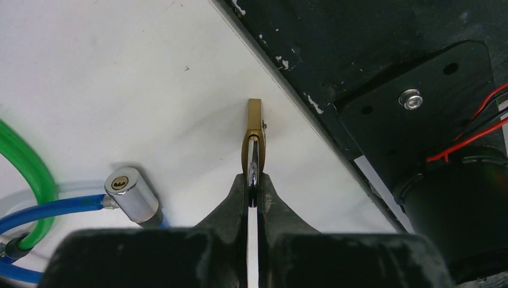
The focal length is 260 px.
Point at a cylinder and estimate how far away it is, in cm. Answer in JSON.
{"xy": [127, 189], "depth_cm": 17.7}
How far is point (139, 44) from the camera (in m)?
0.127
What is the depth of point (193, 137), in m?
0.170
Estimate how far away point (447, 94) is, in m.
0.133
